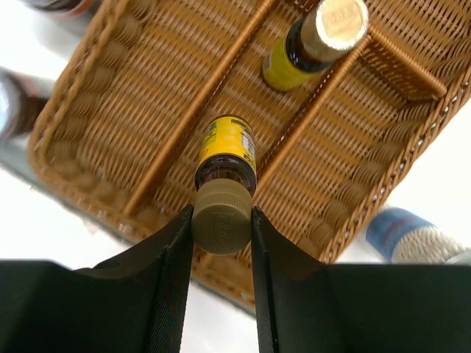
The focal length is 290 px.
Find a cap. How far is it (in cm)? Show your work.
Location: (221, 222)
Edges: (220, 254), (222, 179)
Span in pixels = √((222 − 220)² + (254 − 179)²) = 75 px
Physical span ≈ 3.6 cm
Depth = focal length × physical span / span in pixels = 290 × 3.6 / 75 = 13.9 cm
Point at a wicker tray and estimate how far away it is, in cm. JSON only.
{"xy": [157, 68], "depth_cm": 28.6}
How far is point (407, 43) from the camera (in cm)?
28.8
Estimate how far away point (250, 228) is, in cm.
12.5
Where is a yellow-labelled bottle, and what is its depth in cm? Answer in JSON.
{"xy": [334, 29], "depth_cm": 14.3}
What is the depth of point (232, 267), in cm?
30.9
